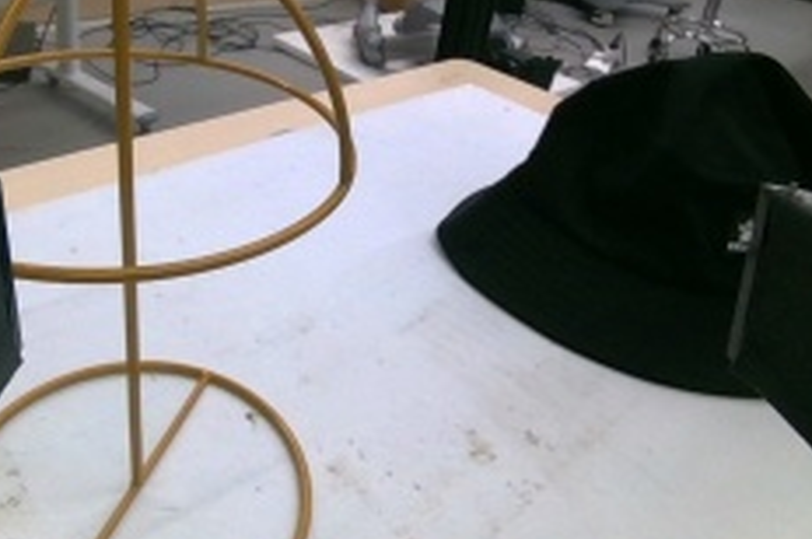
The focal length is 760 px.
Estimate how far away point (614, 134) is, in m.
0.498
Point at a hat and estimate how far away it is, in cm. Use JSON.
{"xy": [600, 243], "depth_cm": 50.9}
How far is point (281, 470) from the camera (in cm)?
36.1
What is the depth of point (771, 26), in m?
3.813
